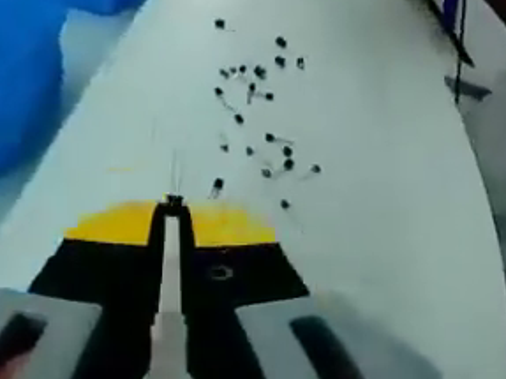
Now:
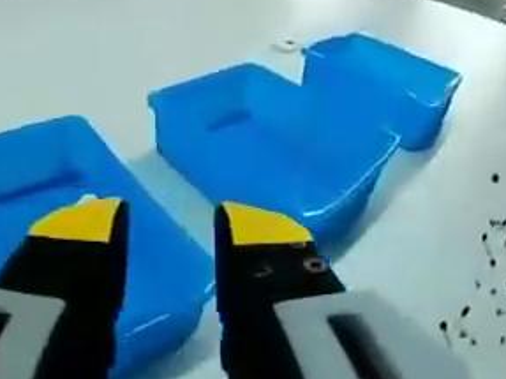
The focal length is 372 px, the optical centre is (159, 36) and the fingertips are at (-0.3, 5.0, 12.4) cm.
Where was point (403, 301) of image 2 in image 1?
[115, 191]
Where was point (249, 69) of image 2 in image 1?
out of view
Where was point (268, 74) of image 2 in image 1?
out of view
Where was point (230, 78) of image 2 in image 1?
out of view
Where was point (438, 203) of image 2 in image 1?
[148, 65]
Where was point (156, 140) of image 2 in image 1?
out of view
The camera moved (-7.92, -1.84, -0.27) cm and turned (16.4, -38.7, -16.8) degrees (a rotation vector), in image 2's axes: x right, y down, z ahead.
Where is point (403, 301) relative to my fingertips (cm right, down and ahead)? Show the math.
In image 1: (115, 191)
Lens distortion: too large to triangulate
Depth by eye ~ 14.5 cm
Right of the camera ~ 14.8 cm
Down from the camera ~ 16.1 cm
Offset = (right, down, depth) - fingertips = (14.8, 16.1, 14.5) - (-0.3, 5.0, 12.4) = (15.1, 11.1, 2.1) cm
Between the fingers? no
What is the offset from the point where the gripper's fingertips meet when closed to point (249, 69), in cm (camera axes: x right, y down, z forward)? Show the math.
In image 1: out of view, so can't triangulate
Depth by eye ~ 34.8 cm
Right of the camera ~ 8.6 cm
Down from the camera ~ 3.2 cm
Offset = (right, down, depth) - fingertips = (8.6, 3.2, 34.8) - (-0.3, 5.0, 12.4) = (8.9, -1.8, 22.4) cm
Between the fingers? no
